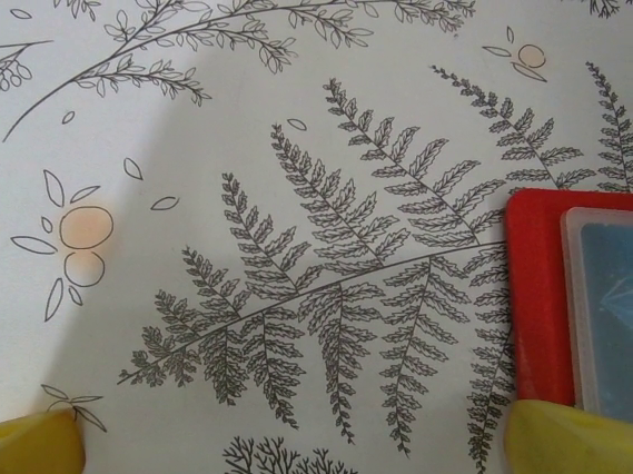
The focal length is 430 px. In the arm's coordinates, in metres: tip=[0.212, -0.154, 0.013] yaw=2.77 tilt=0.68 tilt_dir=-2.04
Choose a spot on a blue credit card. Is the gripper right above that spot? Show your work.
Blue credit card: pixel (606, 244)
Going straight down, the gripper lands at: (288, 424)
Offset right in the image ≈ 0.072 m
Offset up in the image ≈ 0.038 m
Image right, in the arm's axes = (cos(yaw), sin(yaw)) = (cos(2.77), sin(2.77)) = (-0.932, 0.363)
Image up, in the arm's axes = (-sin(yaw), cos(yaw)) = (-0.363, -0.932)
Move = offset right * image right + offset up * image up = 0.072 * (-0.932, 0.363) + 0.038 * (-0.363, -0.932) = (-0.081, -0.009) m
New position = tip + move = (0.212, -0.154) + (-0.081, -0.009) = (0.131, -0.163) m
Length of the move = sqrt((-0.081)^2 + (-0.009)^2) = 0.081 m
Lined up (within 0.02 m)? 0.081 >= 0.02, so no
